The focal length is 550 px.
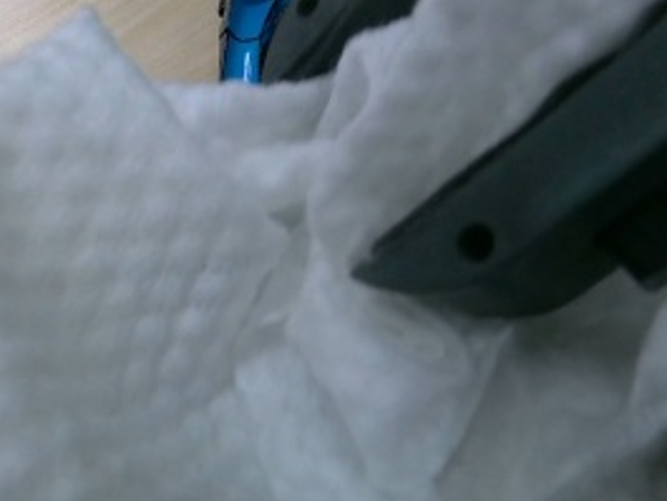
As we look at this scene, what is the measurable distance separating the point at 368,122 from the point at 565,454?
0.117ft

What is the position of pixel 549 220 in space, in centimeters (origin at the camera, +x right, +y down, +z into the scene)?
(1.6, -0.2, 4.1)

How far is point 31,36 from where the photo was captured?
0.152 metres

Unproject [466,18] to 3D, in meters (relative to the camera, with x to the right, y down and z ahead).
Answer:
(0.011, -0.018, 0.043)

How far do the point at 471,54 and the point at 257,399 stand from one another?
0.037 meters

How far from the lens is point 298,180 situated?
0.055 metres

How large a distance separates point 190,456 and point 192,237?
21 millimetres

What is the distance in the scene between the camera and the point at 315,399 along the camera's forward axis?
2.11 inches

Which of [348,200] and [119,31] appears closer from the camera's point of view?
[348,200]

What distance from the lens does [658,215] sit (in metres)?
0.043

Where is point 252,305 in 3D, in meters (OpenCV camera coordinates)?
(-0.008, 0.006, 0.056)

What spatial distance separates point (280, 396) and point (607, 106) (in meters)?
0.038

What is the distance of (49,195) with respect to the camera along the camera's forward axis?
50 millimetres

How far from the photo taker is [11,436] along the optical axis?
4.6 cm

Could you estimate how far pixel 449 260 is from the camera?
0.045 meters

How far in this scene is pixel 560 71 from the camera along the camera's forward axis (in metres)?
0.042

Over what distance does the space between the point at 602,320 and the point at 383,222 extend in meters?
0.025

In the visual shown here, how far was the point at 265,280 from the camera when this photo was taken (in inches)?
2.22

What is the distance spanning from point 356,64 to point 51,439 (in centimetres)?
4.5

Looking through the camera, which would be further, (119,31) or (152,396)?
(119,31)
